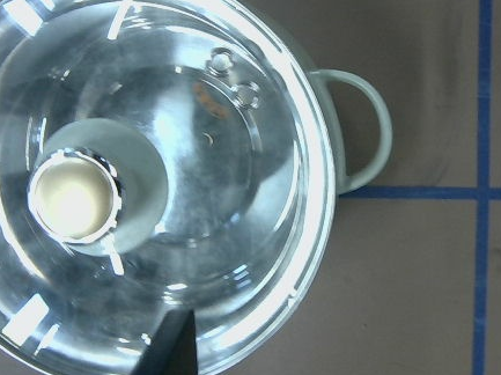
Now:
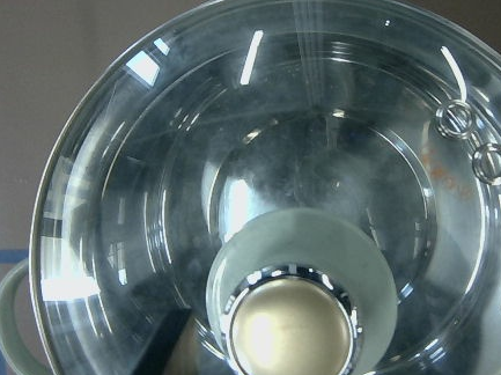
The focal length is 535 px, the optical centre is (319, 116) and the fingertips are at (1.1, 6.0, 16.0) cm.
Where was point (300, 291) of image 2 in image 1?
[87, 170]
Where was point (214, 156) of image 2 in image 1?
[84, 95]
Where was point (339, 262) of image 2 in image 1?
[125, 156]
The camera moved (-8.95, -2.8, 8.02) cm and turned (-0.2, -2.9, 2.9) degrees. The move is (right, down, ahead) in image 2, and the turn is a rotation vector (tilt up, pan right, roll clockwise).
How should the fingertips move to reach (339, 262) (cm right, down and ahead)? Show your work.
In image 1: (125, 156)
Lens distortion: small
Without the rotation = (125, 156) rotated by (0.2, 2.9, -2.9) degrees = (157, 162)
Disparity in x = 157 - 339 = -182 px
Pixels from centre = 157 - 319 = -162 px
Depth = (focal length × move right - pixels from centre × move ahead) / disparity = (535 × (-8.95) - (-162) × 8.02) / (-182) = (-4788.25 - (-1299.24)) / (-182) = -3489.01 / (-182) = 19.2 cm
Right of the camera = (x - centre x) × depth / focal length = (339 - 319) × 19.2 / 535 = 0.7 cm
Down from the camera = (y - centre y) × depth / focal length = (262 - 116) × 19.2 / 535 = 5.2 cm
Offset = (right, down, depth) - fingertips = (0.7, 5.2, 19.2) - (1.1, 6.0, 16.0) = (-0.4, -0.8, 3.2) cm
Between the fingers? no
